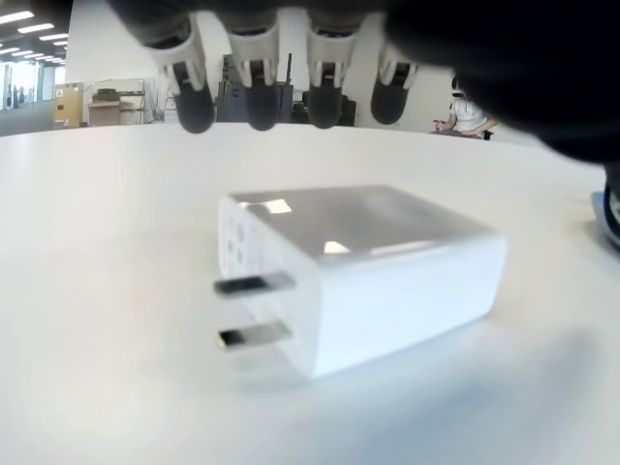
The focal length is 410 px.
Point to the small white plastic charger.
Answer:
(357, 271)

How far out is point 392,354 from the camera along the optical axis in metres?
0.107

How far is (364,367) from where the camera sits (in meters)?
0.101

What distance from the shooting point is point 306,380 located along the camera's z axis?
96mm

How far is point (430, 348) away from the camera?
0.110 m

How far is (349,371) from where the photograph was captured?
0.100m

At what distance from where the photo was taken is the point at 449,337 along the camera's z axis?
4.50 inches

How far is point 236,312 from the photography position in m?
0.122
